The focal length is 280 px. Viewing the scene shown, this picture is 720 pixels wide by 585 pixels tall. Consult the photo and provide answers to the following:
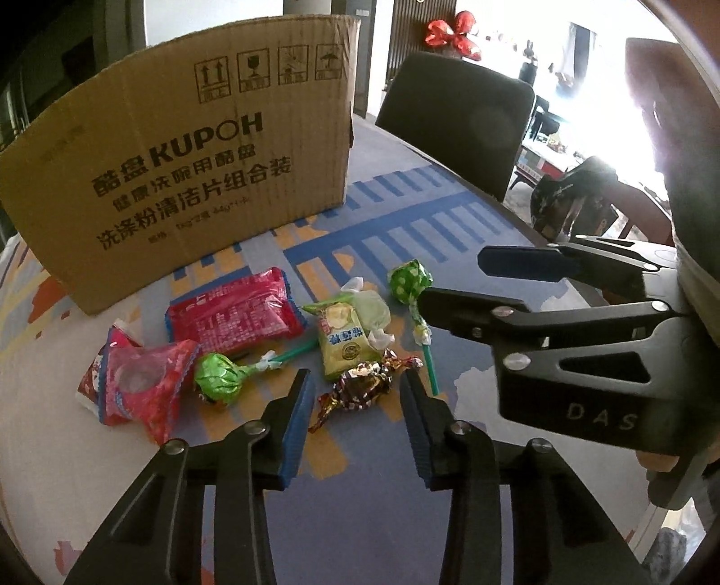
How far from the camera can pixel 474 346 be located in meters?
0.150

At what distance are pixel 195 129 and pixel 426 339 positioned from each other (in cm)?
16.5

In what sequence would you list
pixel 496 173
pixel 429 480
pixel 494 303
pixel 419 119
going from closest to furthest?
pixel 429 480
pixel 494 303
pixel 496 173
pixel 419 119

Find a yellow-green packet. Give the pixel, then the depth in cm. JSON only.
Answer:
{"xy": [342, 342], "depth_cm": 13.1}

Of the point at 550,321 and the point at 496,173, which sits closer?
the point at 550,321

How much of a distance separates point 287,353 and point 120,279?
0.134 meters

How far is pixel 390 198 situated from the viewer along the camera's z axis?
0.742 ft

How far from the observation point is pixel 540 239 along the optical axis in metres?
0.211

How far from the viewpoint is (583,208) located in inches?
12.82

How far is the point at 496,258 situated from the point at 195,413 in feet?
0.604

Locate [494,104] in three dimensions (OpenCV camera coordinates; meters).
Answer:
(0.298, -0.435, 0.423)

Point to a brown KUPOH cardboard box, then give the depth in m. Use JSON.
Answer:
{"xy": [180, 171], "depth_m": 0.116}

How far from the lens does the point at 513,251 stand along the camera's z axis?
133 millimetres

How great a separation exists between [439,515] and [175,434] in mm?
137

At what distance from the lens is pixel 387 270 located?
0.584 feet

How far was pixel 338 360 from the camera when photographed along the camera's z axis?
0.424 feet

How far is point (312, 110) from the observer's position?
0.131 metres

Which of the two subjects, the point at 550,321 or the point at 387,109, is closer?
the point at 550,321

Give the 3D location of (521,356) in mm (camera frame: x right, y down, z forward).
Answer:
(44, 13, 63)

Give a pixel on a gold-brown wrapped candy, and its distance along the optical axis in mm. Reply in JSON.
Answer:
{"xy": [360, 389], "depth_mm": 117}
